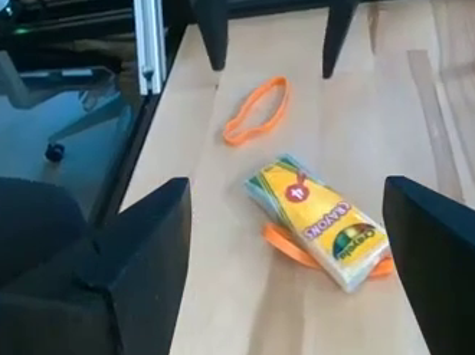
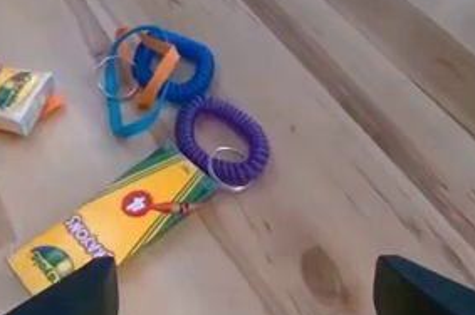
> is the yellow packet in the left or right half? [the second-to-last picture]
Right
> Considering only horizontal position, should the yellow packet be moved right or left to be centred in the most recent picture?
Right
